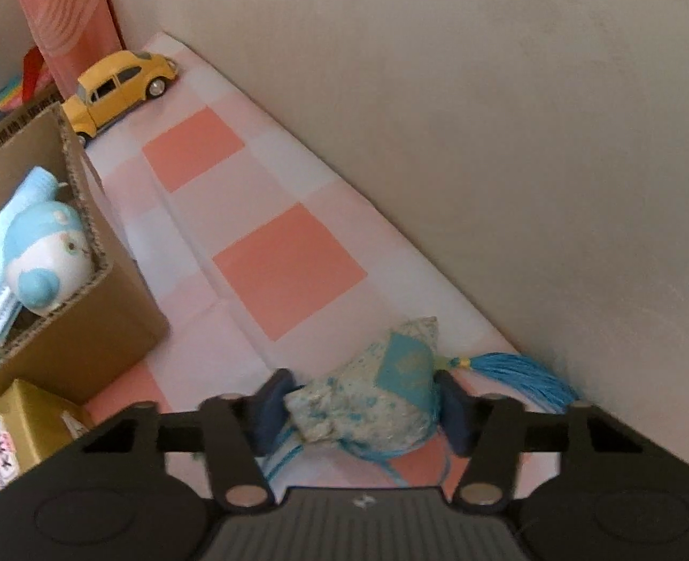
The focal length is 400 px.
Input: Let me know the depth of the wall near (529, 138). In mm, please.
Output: It's about 110 mm away.
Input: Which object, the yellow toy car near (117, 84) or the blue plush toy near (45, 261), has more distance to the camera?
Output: The yellow toy car is further away.
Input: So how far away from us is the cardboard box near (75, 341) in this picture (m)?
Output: Roughly 0.125 m from the viewpoint.
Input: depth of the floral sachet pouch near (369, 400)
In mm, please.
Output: Looks like 139 mm.
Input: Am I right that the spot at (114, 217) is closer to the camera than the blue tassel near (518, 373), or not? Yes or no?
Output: No
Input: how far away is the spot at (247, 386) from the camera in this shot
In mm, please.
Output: Depth: 164 mm.
